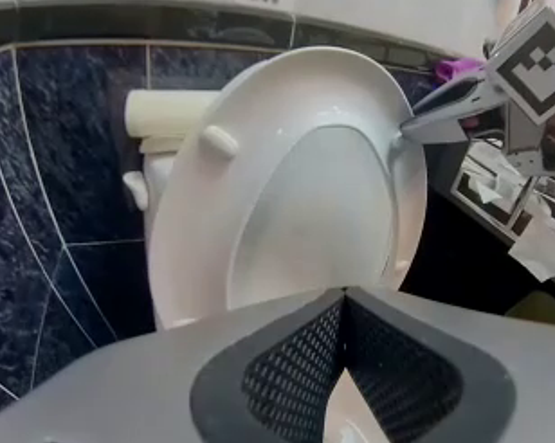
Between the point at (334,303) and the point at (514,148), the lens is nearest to the point at (334,303).
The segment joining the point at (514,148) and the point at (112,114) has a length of 56.5 centimetres.
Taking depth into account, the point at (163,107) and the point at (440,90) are 38.2 centimetres apart.
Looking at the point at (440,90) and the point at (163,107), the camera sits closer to the point at (440,90).
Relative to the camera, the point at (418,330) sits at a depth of 7.7 centimetres.
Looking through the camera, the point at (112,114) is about 42.4 centimetres away.
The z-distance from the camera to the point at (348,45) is 43.7 centimetres.
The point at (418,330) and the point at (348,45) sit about 52.4 centimetres from each other.
